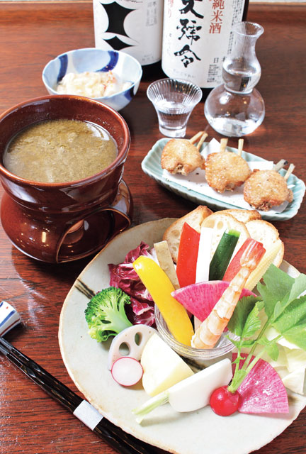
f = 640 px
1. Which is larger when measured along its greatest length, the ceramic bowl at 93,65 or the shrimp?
The ceramic bowl
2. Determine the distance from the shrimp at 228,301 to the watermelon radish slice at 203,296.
3.4 centimetres
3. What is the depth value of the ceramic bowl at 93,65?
84.8 centimetres
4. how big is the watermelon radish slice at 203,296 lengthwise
6.2 centimetres
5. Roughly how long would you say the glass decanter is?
13.8 centimetres
